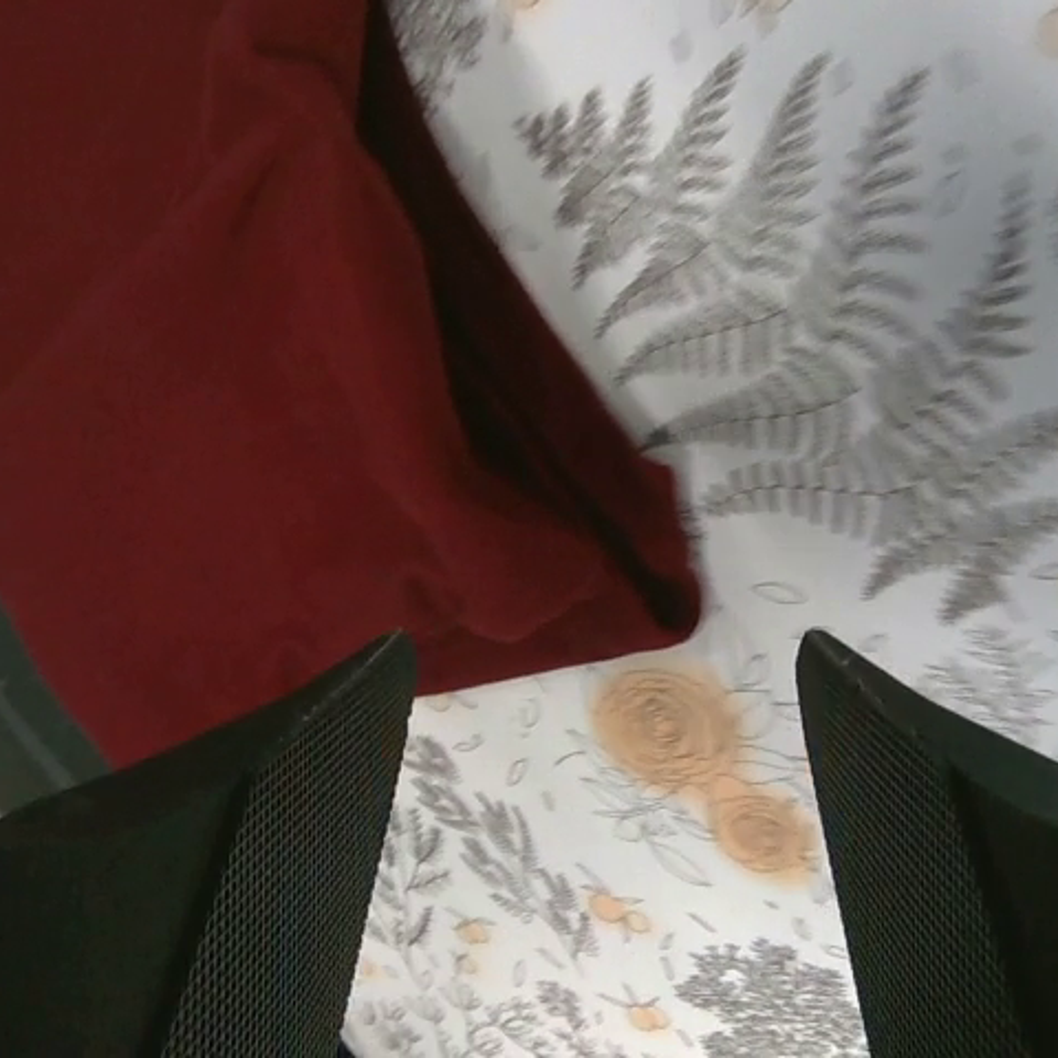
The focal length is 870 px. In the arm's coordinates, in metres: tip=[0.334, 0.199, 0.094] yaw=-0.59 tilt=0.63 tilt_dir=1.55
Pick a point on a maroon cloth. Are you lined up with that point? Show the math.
Maroon cloth: pixel (250, 413)
Spot straight below the gripper: (723, 512)
Offset right in the picture ≈ -0.120 m
Offset up in the picture ≈ 0.021 m
Picture right, in the arm's axes = (cos(yaw), sin(yaw)) = (cos(-0.59), sin(-0.59)) = (0.831, -0.556)
Picture up, in the arm's axes = (-sin(yaw), cos(yaw)) = (0.556, 0.831)
Move = offset right * picture right + offset up * picture up = -0.120 * (0.831, -0.556) + 0.021 * (0.556, 0.831) = (-0.088, 0.084) m
Target = tip + move = (0.334, 0.199) + (-0.088, 0.084) = (0.246, 0.283) m
Length of the move = sqrt((-0.088)^2 + 0.084^2) = 0.122 m
Lined up (within 0.02 m)? 0.122 >= 0.02, so no
